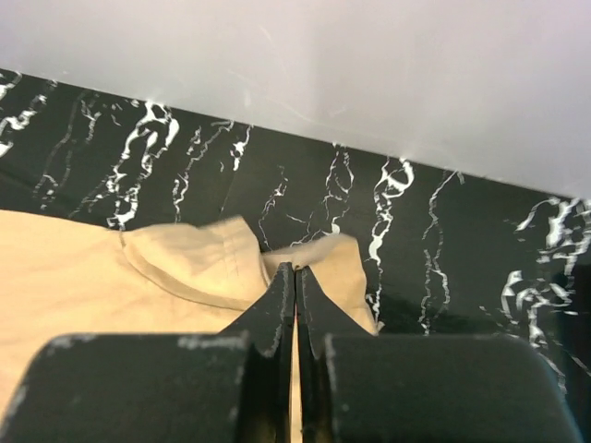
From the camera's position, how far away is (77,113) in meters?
0.326

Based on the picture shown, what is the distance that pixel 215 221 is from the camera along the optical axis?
11.45 inches

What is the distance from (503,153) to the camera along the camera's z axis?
258 mm

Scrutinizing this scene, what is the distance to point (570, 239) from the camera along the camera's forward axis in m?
0.275

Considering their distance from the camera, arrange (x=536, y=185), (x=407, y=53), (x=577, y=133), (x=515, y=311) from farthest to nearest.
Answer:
(x=536, y=185) → (x=515, y=311) → (x=577, y=133) → (x=407, y=53)

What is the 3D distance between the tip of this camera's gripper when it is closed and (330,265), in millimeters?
126

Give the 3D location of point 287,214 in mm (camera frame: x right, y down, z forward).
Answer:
(-9, -9, 290)

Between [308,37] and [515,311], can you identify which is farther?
[515,311]

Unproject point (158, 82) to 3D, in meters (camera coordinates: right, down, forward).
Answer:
(-0.115, -0.117, 0.293)

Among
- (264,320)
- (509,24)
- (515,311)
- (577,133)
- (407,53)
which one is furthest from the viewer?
(515,311)

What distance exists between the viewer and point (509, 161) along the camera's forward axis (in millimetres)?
264

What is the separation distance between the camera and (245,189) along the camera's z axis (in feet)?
0.976

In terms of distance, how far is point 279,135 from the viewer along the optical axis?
12.23 inches

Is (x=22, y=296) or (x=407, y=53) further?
(x=22, y=296)

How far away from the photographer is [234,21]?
0.207 meters

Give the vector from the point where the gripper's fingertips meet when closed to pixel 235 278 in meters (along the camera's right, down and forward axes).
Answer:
(-0.044, 0.018, 0.110)

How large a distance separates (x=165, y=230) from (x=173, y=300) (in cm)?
5.4

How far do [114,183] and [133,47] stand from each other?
0.110 meters

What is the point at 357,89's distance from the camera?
0.780 feet

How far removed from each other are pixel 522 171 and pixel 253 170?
0.210 m

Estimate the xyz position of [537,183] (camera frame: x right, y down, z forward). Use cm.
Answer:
(18.7, -3.3, 28.0)

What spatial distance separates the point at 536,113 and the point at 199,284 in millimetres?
243

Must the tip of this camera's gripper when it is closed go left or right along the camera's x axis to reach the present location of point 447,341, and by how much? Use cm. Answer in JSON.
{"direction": "right", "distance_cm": 1.6}

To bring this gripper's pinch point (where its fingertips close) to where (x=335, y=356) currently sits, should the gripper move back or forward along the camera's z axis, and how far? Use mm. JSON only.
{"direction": "back", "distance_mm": 115}

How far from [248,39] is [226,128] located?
105 millimetres

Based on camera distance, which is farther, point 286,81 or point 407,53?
point 286,81
